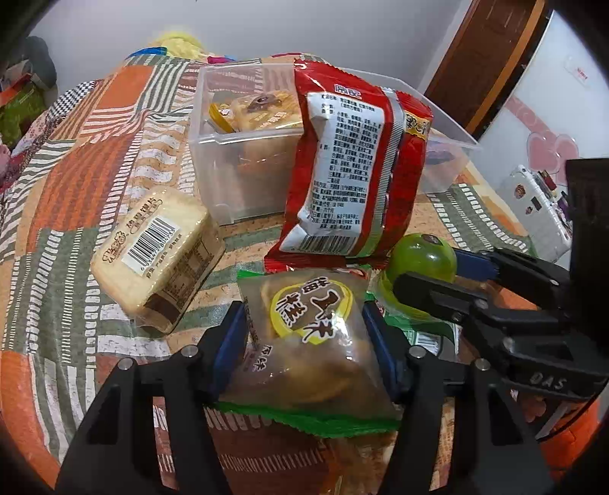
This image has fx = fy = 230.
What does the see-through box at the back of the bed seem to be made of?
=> Clear plastic
In three-dimensional space, how far apart are the red snack bag at (354,167) and the surface at (395,277) (millimetres)? Number only.
=> 64
Depth ordering question: the red snack bag at (354,167) in front of the surface at (424,192) relative to the camera?
=> yep
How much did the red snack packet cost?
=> I can't tell the price of the red packet from this photo.
Which object has the greater depth, the surface at (475,313) or the surface at (227,58)?
=> surface at (227,58)
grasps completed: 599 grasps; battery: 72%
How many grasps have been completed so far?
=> 599 grasps have been completed.
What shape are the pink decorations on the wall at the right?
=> The pink decorations are heart-shaped.
